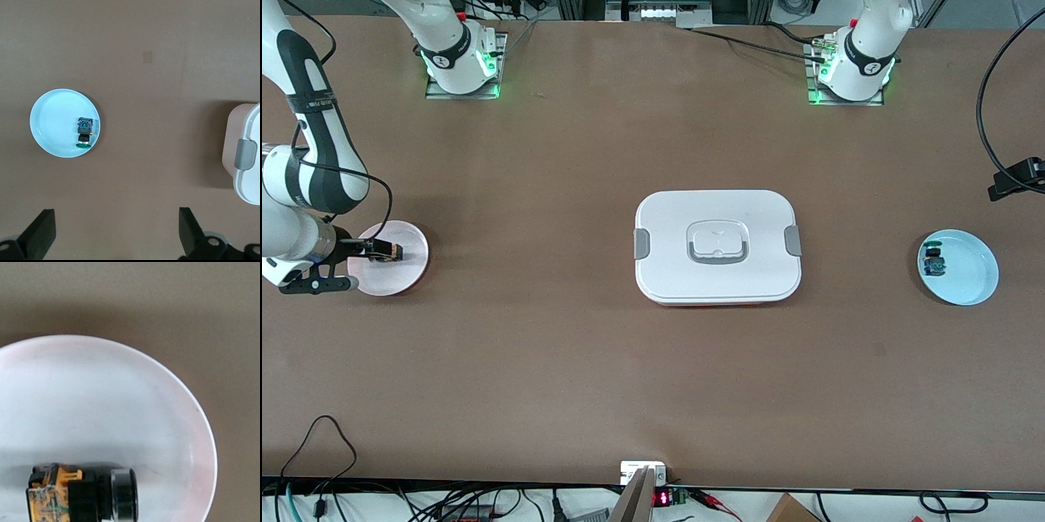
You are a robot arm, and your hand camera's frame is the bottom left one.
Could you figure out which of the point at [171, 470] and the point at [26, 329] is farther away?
the point at [171, 470]
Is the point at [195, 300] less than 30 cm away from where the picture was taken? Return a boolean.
true
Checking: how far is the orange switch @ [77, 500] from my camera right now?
approximately 21.5 cm
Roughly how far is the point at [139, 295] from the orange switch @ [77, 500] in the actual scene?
approximately 12.5 cm
